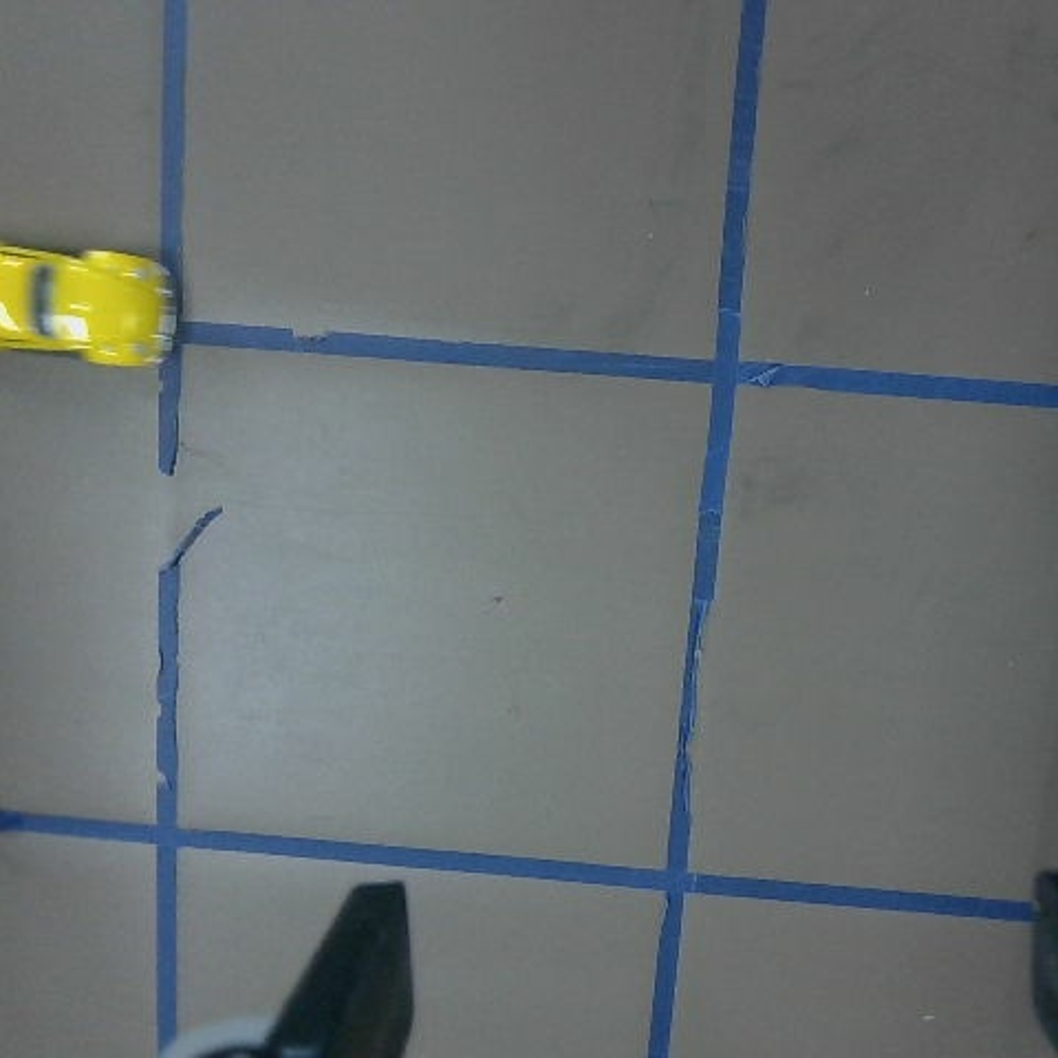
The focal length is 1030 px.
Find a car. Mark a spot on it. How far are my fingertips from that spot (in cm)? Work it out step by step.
Where the fingertips would meet: at (714, 898), depth ~ 16.0 cm
Car: at (98, 307), depth ~ 42.9 cm
Ahead = object depth - fingertip depth = 42.9 - 16.0 = 26.9 cm
Right of the fingertips ~ -23.8 cm
Down from the fingertips ~ -15.1 cm
Straight-line distance = sqrt(ahead**2 + right**2 + down**2) = sqrt(26.9**2 + (-23.8)**2 + (-15.1)**2) = 39.0 cm
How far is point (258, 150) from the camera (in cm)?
44.1
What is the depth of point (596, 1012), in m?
0.501
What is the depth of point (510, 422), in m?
0.455
